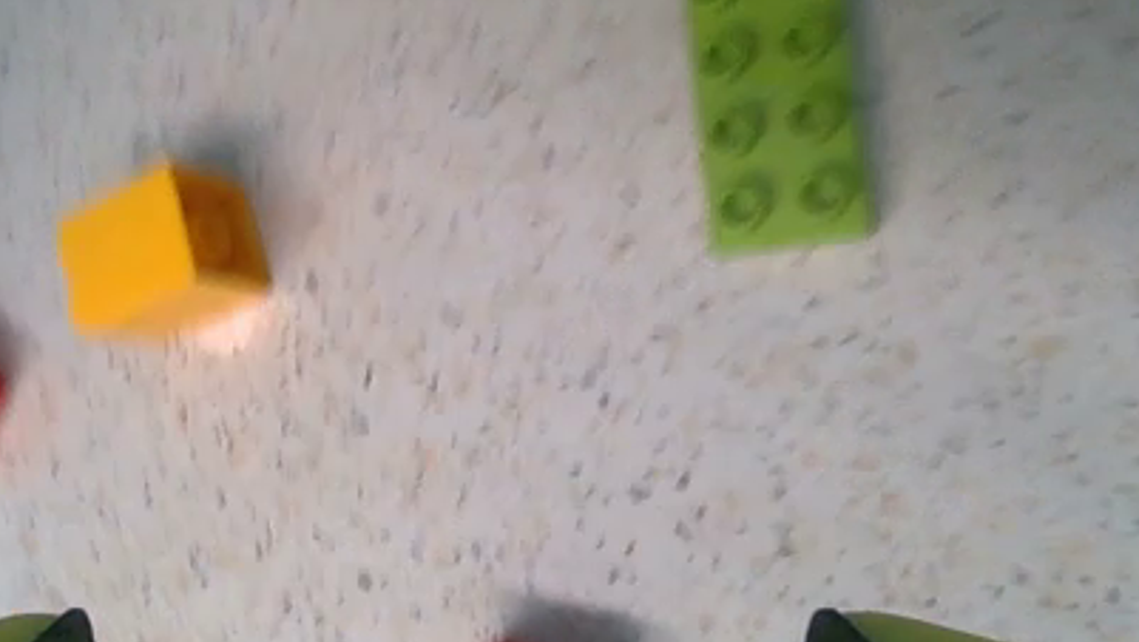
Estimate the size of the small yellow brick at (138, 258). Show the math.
Real span ≈ 4.9 cm
Opposite edges: (68, 282), (253, 220)
Apparent span = √((253 - 68)² + (282 - 220)²) = 195 px
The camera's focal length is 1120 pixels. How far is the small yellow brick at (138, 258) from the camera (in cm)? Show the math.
Distance from the camera = focal length · real span / apparent span = 1120 · 4.9 / 195 = 28.1 cm
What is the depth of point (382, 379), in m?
0.27
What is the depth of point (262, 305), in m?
0.29
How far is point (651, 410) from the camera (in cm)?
24.0
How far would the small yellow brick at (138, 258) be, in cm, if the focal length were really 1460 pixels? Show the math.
Distance from the camera = focal length · real span / apparent span = 1460 · 4.9 / 195 = 36.7 cm
